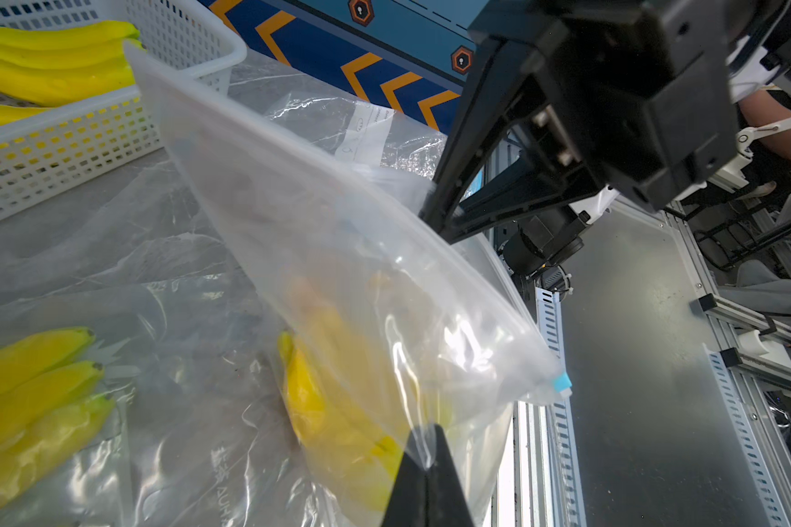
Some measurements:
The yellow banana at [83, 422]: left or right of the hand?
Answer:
left
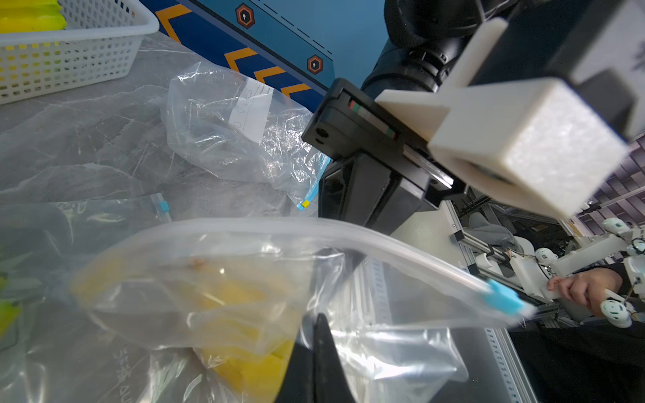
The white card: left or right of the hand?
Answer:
left
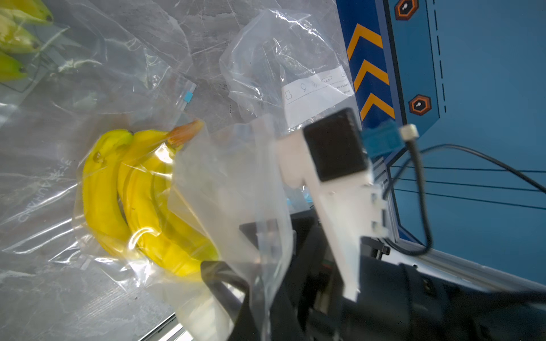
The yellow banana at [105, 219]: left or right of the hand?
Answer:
left
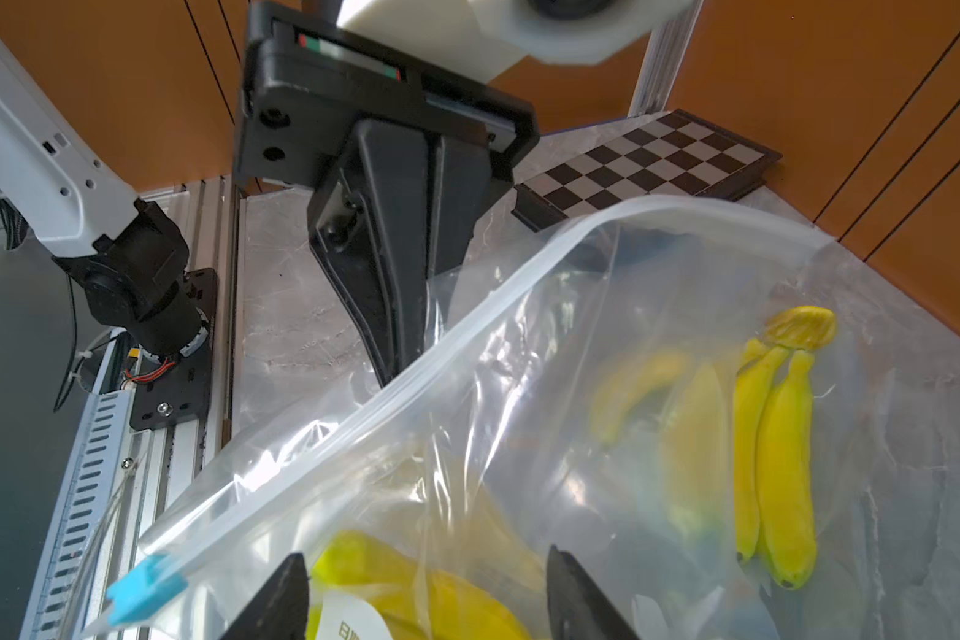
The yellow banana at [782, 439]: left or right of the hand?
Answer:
right
